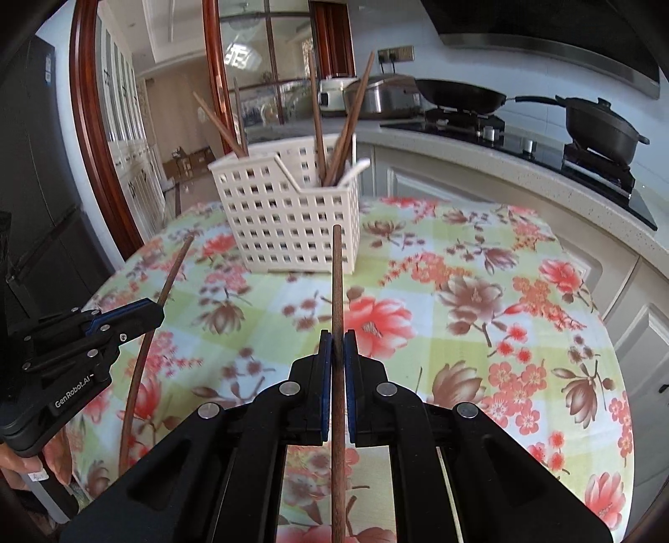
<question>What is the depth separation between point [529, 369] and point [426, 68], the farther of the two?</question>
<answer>0.703 metres</answer>
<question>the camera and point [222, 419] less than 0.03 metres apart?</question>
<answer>no</answer>
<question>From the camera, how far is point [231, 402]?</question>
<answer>0.190 metres</answer>
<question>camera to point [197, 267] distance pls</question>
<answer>0.357 metres</answer>
